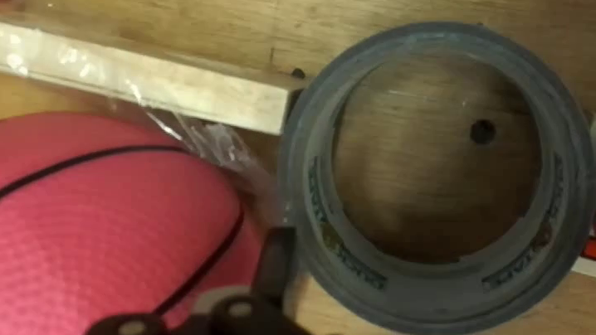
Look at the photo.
Input: Is it accurate to tell a viewer of this photo that the pebbled pinkish-red round basketball sits on the left side of the grey duct tape roll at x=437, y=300?
Output: yes
Input: Reading the photo as a north-up map, which of the pebbled pinkish-red round basketball or the grey duct tape roll would you reach first when walking in from its southern edge?
Output: the grey duct tape roll
Input: Listing them left to right as the camera sees them, which should I name first, the grey duct tape roll or the pebbled pinkish-red round basketball?
Output: the pebbled pinkish-red round basketball
